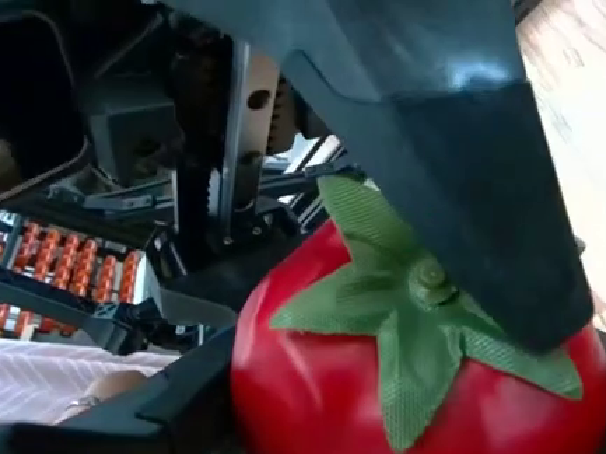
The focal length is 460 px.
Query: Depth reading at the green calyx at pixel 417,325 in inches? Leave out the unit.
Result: 2.6
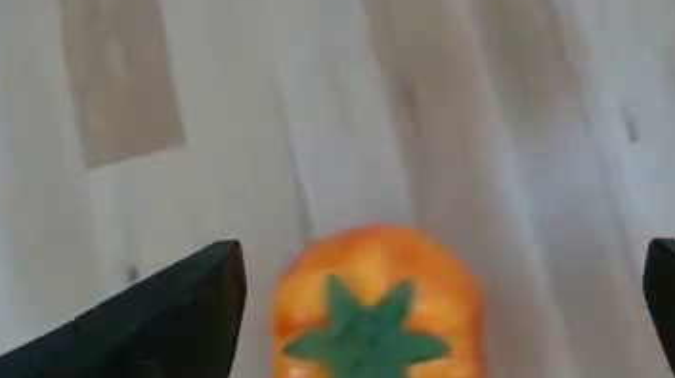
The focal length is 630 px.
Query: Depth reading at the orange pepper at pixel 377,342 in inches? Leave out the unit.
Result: 7.4
